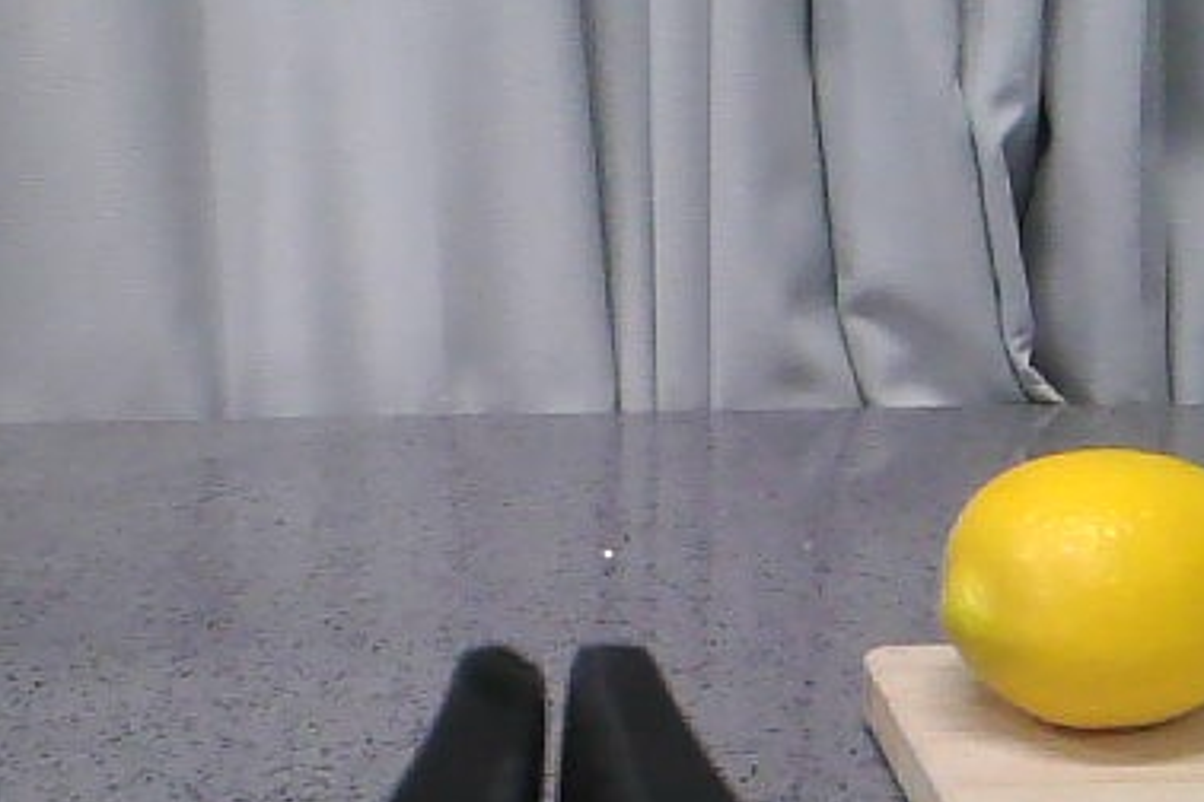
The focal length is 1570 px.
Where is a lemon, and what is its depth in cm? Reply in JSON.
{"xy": [1116, 583], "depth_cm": 34.9}
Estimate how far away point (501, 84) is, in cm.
72.2
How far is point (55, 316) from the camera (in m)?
0.740
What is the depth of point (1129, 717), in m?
0.357
